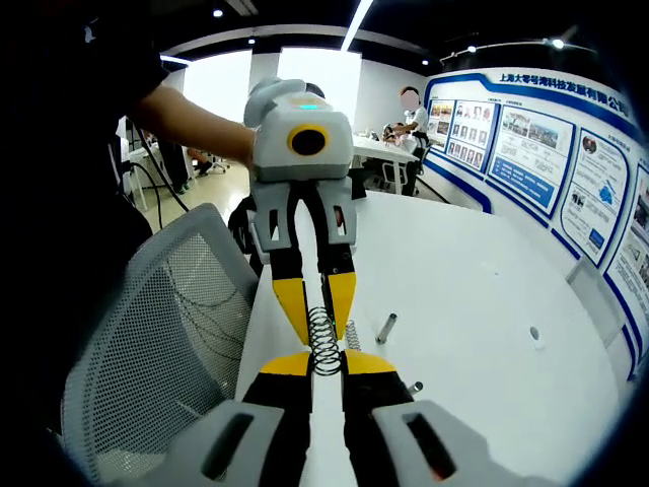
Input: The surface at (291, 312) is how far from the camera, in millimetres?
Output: roughly 142 mm
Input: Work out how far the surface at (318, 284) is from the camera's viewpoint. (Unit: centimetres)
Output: roughly 38 cm
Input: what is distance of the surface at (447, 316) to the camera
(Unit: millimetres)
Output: roughly 338 mm
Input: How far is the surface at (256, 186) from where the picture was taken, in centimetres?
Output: roughly 16 cm
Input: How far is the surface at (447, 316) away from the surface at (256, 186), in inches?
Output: roughly 15 in
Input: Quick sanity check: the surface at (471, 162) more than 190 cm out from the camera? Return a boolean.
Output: true
